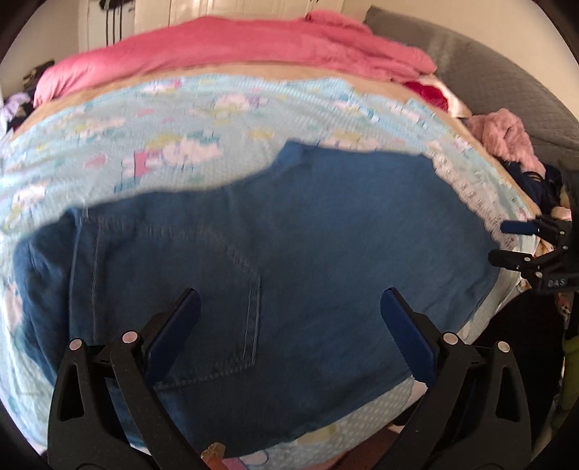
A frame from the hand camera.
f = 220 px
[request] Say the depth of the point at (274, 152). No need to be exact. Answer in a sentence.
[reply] Its depth is about 0.24m.
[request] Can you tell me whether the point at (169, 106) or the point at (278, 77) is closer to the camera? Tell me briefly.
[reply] the point at (169, 106)
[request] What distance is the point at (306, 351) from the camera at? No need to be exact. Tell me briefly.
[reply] 0.11m.
